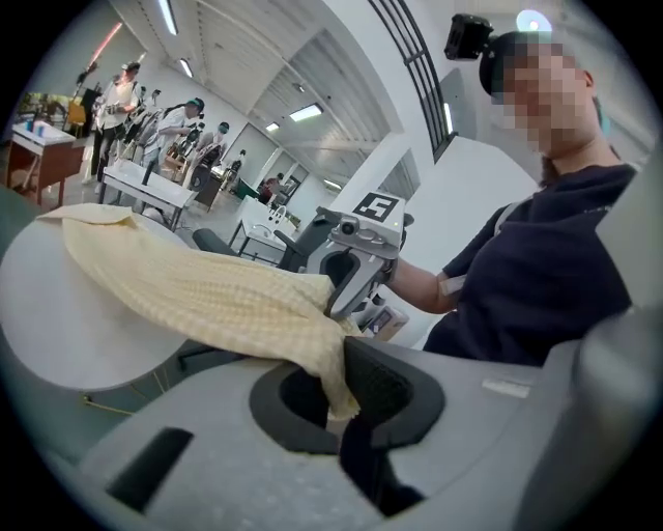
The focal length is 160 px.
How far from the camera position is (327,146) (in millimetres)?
3326

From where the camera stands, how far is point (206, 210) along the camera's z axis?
8.660ft

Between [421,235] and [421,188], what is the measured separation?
33.75 inches

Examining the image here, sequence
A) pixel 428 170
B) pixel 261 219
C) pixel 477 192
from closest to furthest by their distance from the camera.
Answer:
1. pixel 477 192
2. pixel 428 170
3. pixel 261 219

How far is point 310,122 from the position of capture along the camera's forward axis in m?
2.895

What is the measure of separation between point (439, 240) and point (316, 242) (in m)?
1.681

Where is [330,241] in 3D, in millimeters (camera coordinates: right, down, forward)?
(-9, -30, 228)

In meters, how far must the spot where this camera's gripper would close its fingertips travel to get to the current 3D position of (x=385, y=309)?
1.399

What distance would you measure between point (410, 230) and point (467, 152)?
174.9 centimetres

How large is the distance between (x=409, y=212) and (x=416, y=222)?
0.226m

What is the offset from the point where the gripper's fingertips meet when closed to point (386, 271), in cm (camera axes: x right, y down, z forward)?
(6.2, -4.0, 10.4)

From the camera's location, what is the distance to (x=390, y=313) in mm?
1351

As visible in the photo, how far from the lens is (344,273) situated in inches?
8.77

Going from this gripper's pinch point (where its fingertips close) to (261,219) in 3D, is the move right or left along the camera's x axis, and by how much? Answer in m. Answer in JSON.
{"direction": "left", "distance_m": 1.899}

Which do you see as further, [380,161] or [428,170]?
[428,170]

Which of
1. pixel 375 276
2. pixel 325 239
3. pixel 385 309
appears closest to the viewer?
pixel 375 276

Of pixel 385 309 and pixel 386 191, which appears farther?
pixel 386 191

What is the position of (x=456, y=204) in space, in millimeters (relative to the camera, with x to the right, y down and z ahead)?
(1653, -789, 1803)

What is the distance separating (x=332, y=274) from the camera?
0.211 m

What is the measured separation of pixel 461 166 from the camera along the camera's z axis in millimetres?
1852

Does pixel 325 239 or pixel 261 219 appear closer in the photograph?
pixel 325 239

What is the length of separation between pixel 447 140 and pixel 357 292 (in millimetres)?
3604

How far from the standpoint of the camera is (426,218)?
2.028 metres

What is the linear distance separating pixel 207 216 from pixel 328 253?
352.8 cm

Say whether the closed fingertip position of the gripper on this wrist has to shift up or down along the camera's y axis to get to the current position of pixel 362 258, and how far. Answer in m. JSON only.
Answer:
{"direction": "up", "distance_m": 0.057}

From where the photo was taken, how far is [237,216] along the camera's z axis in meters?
3.449

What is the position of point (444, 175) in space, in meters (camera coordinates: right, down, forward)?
(1.689, -1.349, 1.997)
